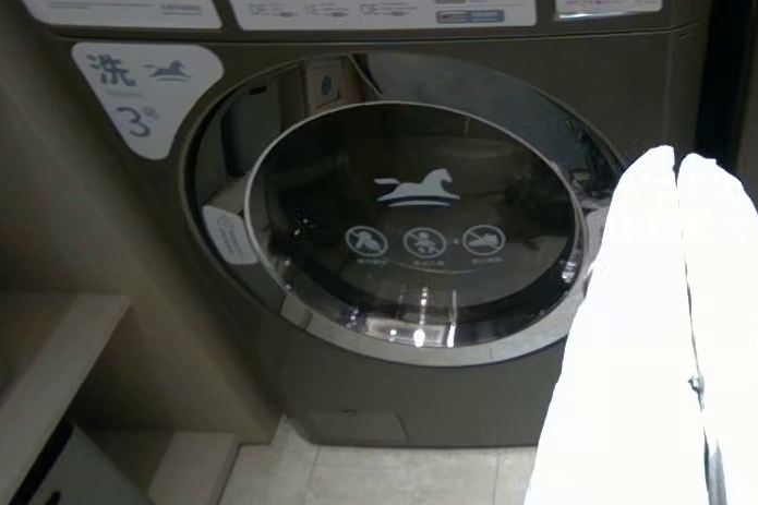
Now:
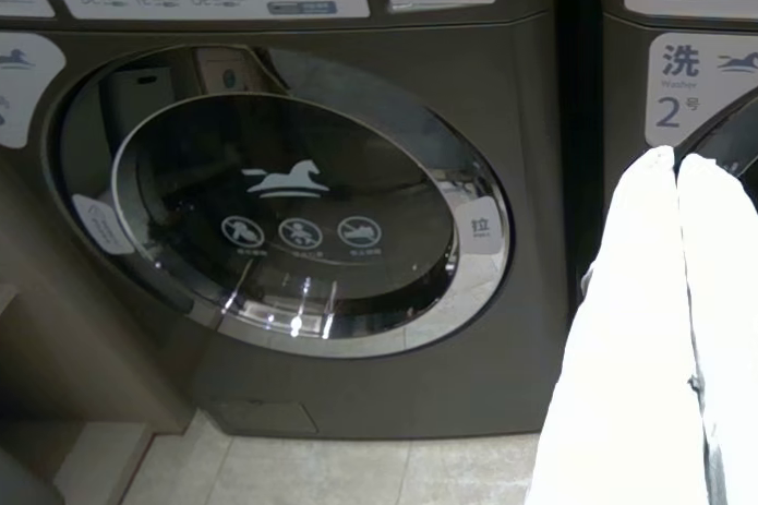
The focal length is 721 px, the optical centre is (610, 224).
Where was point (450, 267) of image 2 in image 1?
[569, 275]
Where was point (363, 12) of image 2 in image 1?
[530, 20]
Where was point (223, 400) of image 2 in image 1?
[315, 410]
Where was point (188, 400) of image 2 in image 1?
[277, 410]
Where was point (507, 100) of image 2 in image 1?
[654, 108]
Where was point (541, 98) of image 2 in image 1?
[685, 105]
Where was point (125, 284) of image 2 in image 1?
[239, 294]
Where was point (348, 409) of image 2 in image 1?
[443, 417]
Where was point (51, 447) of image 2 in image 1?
[141, 458]
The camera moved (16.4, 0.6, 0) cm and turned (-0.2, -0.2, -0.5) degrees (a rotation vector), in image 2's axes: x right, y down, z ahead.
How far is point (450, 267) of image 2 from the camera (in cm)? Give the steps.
Same point in image 1: (569, 275)
Lens distortion: small
Corrected for the turn = (569, 275) rotated by (0.2, 0.2, 0.5) degrees = (571, 272)
Parallax in x = 571 − 450 = 121 px
Pixels from centre = 571 − 610 = -39 px
Depth = (focal length × move right − pixels from centre × move ahead) ÷ parallax = (721 × 16.4 − (-39) × 0) ÷ 121 = (11824.4 − 0) ÷ 121 = 11824.4 ÷ 121 = 97.7 cm
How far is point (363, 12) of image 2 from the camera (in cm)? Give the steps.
Same point in image 1: (530, 20)
Lens distortion: small
Corrected for the turn = (530, 20) rotated by (0.2, 0.2, 0.5) degrees = (534, 17)
Parallax in x = 534 − 363 = 171 px
Pixels from centre = 534 − 610 = -76 px
Depth = (focal length × move right − pixels from centre × move ahead) ÷ parallax = (721 × 16.4 − (-76) × 0) ÷ 171 = (11824.4 − 0) ÷ 171 = 11824.4 ÷ 171 = 69.1 cm
